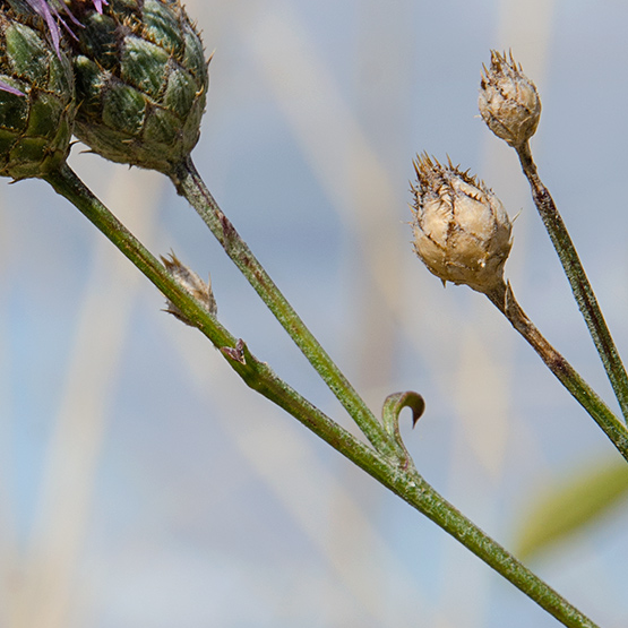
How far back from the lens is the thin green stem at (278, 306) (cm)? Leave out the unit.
15.7
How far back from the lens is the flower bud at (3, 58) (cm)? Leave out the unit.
16.7
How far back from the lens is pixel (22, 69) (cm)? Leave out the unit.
16.7
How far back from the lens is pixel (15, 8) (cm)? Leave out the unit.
17.0
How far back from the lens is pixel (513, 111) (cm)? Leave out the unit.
16.7
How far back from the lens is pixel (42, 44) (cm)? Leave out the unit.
16.9
